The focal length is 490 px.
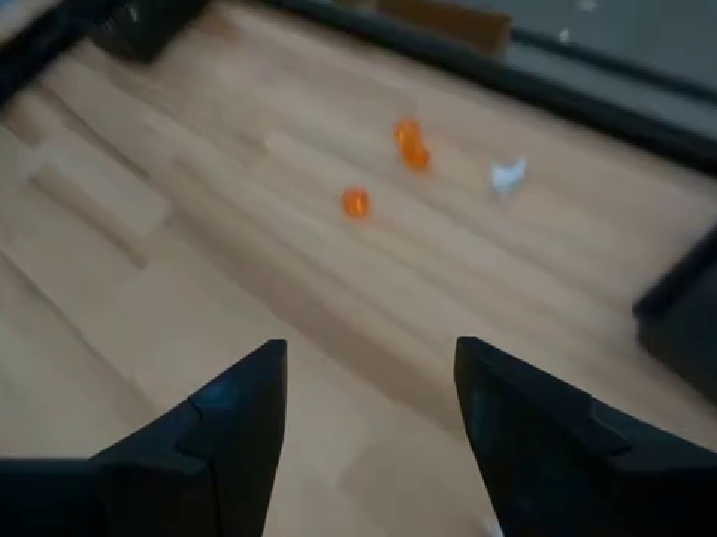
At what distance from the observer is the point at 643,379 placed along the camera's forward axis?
31.4 cm

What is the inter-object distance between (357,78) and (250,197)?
0.165 m

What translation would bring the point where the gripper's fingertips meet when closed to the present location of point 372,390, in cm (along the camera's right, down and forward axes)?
(0.5, 6.4, 22.5)

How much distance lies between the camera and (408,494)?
0.987ft

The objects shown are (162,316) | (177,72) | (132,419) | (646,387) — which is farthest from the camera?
(177,72)

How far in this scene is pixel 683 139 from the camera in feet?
1.231

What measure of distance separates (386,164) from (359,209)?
0.053 m

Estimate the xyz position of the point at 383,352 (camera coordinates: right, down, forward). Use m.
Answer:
(0.016, 0.060, 0.346)

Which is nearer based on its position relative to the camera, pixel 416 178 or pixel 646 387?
pixel 646 387

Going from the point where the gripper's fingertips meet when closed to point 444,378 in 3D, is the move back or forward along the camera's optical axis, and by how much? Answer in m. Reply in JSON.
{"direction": "forward", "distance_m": 0.222}

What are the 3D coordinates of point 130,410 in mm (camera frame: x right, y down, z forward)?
(-171, 107, 351)

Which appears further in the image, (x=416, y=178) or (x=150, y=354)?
(x=416, y=178)

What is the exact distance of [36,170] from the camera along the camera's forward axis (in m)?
0.487

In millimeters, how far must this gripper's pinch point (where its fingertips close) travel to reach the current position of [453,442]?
229

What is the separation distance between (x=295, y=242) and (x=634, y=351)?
255 millimetres

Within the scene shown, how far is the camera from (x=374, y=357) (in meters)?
0.345

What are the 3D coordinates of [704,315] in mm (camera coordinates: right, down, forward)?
(223, 31, 325)

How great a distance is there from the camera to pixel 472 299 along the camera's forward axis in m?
0.355

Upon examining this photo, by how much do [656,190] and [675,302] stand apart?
94 mm

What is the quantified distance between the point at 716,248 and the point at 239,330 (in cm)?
32.7

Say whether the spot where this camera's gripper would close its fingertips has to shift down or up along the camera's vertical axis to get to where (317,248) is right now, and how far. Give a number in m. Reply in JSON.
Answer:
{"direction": "up", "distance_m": 0.036}

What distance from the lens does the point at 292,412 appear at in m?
0.334

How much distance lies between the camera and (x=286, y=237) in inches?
15.90

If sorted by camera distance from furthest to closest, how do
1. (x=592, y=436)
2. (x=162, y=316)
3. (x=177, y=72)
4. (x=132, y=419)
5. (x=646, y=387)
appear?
(x=177, y=72) → (x=162, y=316) → (x=132, y=419) → (x=646, y=387) → (x=592, y=436)

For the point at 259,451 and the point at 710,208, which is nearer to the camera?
the point at 259,451

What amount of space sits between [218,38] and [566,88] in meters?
0.375

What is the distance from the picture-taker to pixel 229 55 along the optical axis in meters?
0.526
